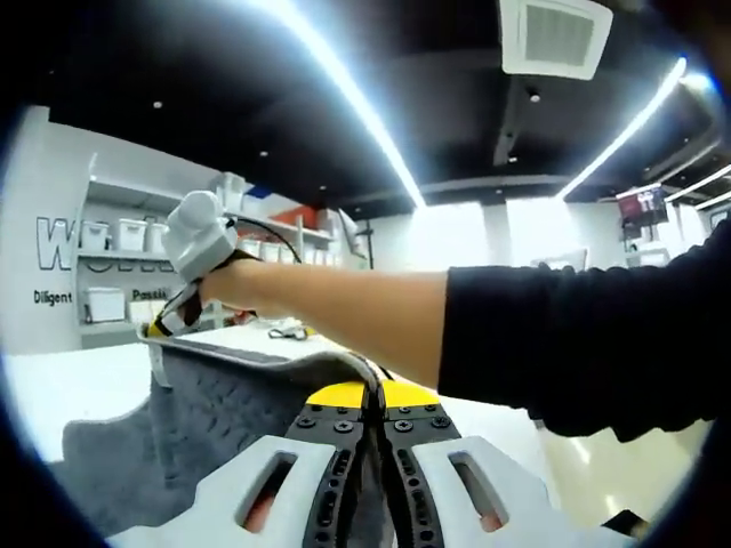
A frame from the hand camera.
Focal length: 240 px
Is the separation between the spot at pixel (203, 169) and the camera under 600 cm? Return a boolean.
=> true
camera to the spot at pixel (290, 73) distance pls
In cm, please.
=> The depth is 156.3 cm.
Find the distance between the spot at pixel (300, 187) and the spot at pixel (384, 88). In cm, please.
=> About 246.2 cm.
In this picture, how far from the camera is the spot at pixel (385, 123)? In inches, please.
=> About 104.9 in from the camera.
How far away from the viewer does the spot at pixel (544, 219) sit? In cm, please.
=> About 447.1 cm from the camera.
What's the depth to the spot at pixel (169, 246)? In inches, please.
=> Maybe 7.0 in.
